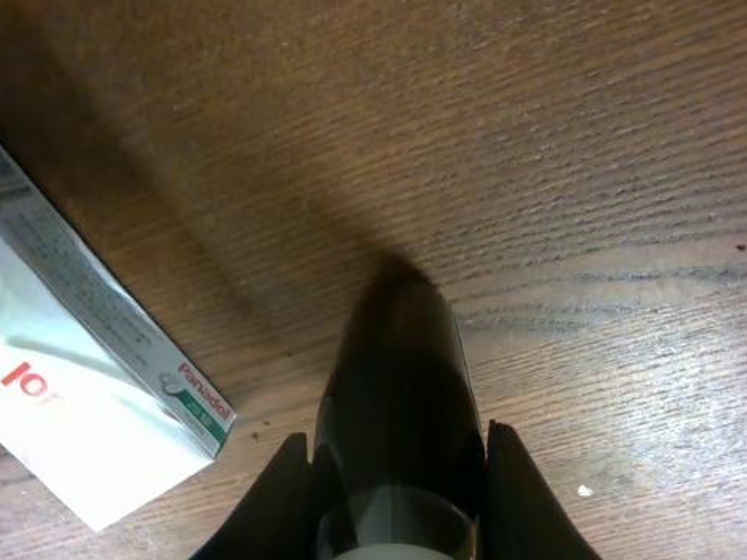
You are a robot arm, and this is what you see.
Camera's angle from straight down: 18°
